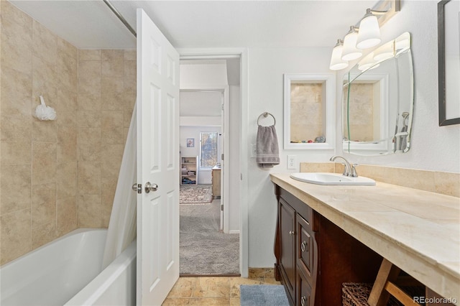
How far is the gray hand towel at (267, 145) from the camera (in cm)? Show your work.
Edges: (268, 125), (268, 166)
True size ≈ 35.2 cm
Size in the image = 166 - 125 = 41 px
Focal length ≈ 220 px
Depth = focal length · true size / size in the image = 220 · 35.2 / 41 = 188.9 cm
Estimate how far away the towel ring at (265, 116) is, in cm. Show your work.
Edges: (256, 120), (276, 120)
True size ≈ 17.5 cm
Size in the image = 276 - 256 = 20 px
Depth = focal length · true size / size in the image = 220 · 17.5 / 20 = 192.5 cm
